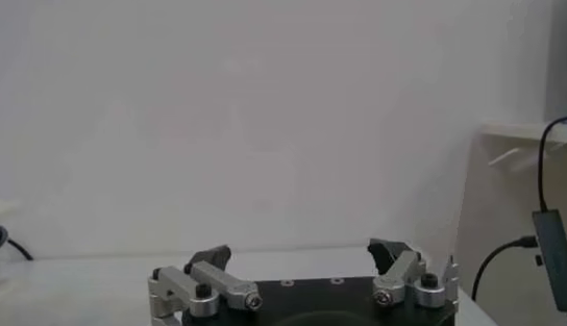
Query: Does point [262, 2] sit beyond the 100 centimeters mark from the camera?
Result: no
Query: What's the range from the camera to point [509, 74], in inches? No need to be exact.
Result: approximately 23 inches
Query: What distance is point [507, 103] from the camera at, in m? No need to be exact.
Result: approximately 0.60 meters
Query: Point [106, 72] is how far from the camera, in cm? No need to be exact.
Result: approximately 58 centimeters
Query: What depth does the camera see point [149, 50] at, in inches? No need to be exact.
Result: approximately 23 inches
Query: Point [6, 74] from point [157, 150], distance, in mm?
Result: approximately 282 millimeters
